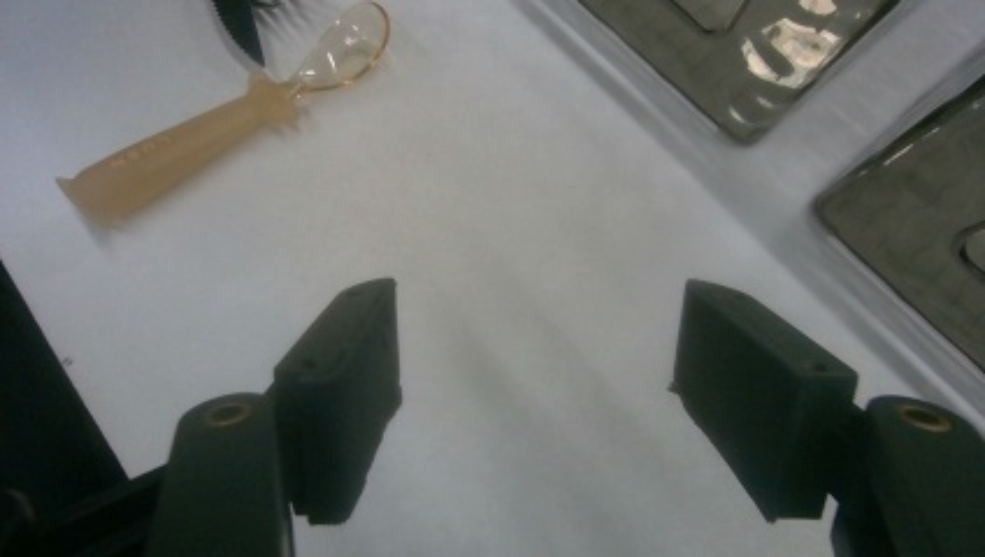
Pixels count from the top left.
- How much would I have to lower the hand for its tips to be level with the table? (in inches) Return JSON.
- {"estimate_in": 2.5}
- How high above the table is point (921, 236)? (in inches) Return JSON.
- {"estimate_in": 1.2}
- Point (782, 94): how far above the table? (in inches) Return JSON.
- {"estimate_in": 1.3}
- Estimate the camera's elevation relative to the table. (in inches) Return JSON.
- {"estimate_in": 6.8}
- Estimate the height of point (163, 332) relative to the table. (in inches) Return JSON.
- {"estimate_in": 0.0}
